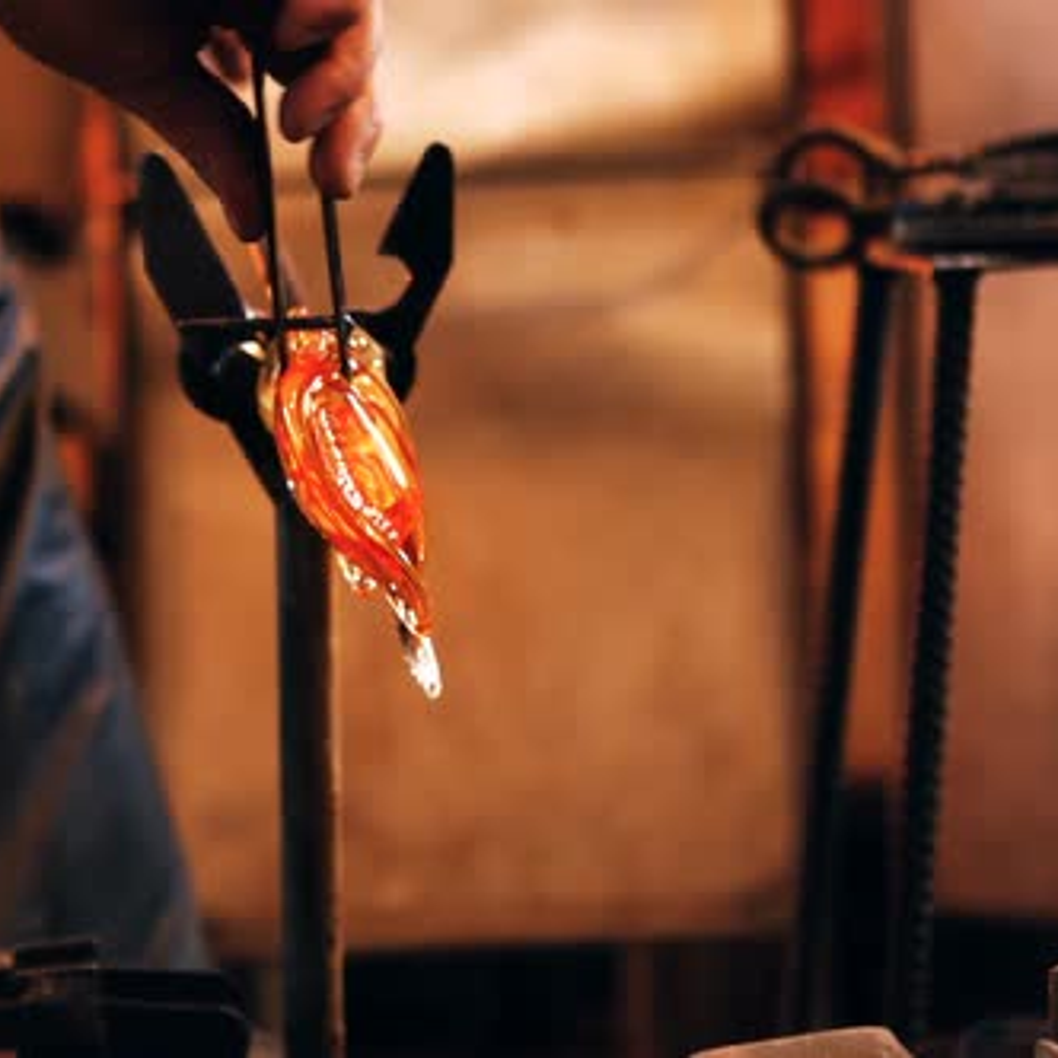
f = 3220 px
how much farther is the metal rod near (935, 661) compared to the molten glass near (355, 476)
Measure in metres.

0.47

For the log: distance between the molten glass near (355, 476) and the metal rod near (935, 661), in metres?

0.56

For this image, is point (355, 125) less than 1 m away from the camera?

no

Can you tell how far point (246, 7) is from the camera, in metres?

1.23

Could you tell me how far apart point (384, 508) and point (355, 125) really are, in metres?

0.18

